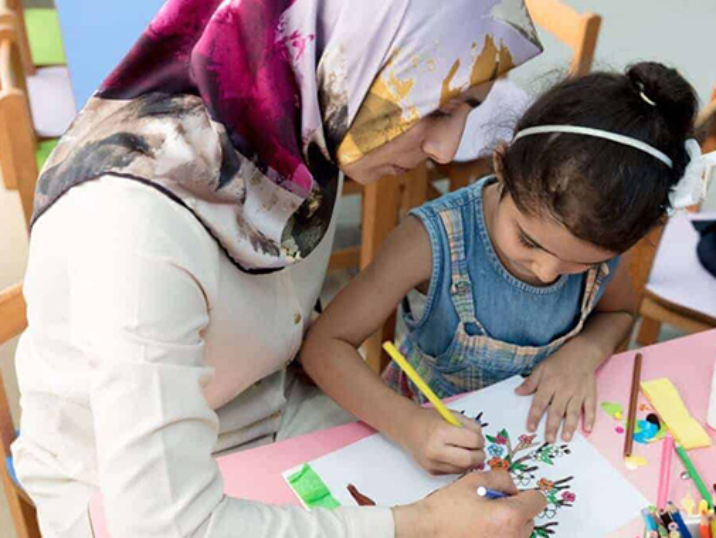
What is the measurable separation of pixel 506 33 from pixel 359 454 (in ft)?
1.66

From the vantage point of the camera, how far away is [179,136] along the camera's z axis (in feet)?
2.81

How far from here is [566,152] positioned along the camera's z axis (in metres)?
1.01

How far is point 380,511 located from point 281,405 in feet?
1.33

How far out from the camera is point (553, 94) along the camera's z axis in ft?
3.54

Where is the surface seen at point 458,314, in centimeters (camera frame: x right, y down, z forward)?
(15, 7, 124)

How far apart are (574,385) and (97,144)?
63 centimetres

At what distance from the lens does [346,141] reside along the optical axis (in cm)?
93

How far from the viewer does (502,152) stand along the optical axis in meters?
1.11

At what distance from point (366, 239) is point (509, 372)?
0.80 metres

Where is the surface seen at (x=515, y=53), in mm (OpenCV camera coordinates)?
(180, -246, 958)

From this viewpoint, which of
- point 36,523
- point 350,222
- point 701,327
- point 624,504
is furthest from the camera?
point 350,222

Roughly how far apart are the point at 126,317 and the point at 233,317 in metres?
0.24

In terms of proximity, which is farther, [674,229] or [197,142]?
[674,229]

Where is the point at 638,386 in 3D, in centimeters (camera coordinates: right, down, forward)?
(36, 15, 107)

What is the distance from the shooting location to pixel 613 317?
50.1 inches

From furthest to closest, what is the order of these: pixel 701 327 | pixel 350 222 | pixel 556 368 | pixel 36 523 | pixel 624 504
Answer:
1. pixel 350 222
2. pixel 701 327
3. pixel 36 523
4. pixel 556 368
5. pixel 624 504

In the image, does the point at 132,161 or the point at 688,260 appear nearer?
the point at 132,161

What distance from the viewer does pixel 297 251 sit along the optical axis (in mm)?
1030

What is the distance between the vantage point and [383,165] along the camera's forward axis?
1.00 metres

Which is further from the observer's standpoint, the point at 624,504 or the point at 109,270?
the point at 624,504

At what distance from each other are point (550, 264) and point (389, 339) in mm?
627

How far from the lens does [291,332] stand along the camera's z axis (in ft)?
3.69
